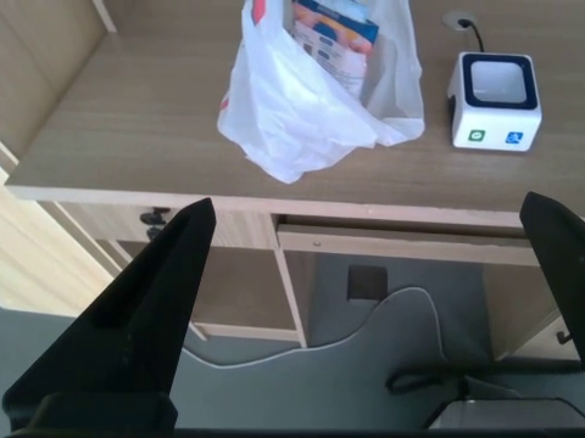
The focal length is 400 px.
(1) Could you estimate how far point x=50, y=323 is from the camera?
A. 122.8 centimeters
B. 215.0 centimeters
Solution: A
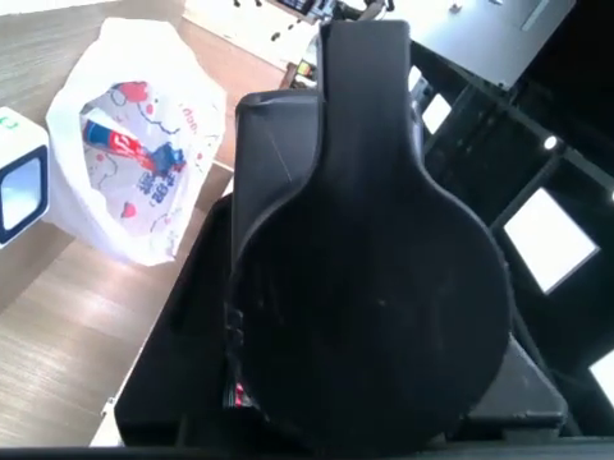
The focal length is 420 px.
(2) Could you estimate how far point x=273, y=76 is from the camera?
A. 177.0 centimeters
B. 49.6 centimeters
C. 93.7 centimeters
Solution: C
